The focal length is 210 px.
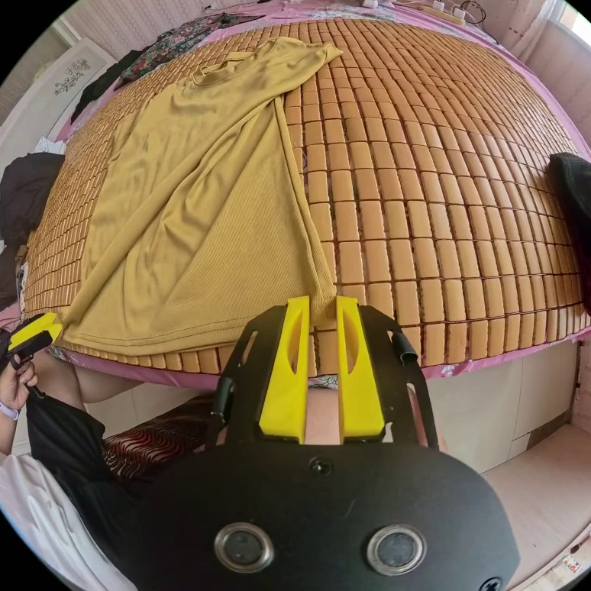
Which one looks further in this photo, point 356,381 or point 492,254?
point 492,254

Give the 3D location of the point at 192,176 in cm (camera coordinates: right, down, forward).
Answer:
(-12.1, -13.4, 21.0)

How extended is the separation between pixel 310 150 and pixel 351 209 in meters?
0.085

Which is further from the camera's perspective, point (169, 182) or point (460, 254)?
point (169, 182)

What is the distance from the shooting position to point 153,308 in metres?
0.204

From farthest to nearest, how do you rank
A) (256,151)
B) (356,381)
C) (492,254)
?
(256,151) > (492,254) > (356,381)

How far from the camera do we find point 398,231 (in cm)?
17.4

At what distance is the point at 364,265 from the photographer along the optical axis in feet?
0.588

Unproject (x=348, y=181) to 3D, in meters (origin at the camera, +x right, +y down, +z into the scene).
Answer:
(0.049, -0.111, 0.187)

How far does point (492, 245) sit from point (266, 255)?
22.9 cm

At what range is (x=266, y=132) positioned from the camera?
0.203 metres

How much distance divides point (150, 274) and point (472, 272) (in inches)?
13.00

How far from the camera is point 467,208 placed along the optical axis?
0.164 metres

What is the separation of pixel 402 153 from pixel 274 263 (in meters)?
0.179

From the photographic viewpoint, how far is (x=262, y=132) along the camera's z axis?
0.208 metres

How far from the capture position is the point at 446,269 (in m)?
0.162

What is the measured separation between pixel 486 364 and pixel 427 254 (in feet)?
0.433

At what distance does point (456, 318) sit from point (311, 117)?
27.0 cm

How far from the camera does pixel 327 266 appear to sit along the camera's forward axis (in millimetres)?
182

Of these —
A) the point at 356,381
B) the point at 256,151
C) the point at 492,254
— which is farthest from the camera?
the point at 256,151

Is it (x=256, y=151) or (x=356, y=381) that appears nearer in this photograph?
(x=356, y=381)

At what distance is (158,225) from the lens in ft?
0.697

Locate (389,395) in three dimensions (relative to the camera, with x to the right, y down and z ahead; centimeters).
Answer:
(3.1, 3.4, 6.3)
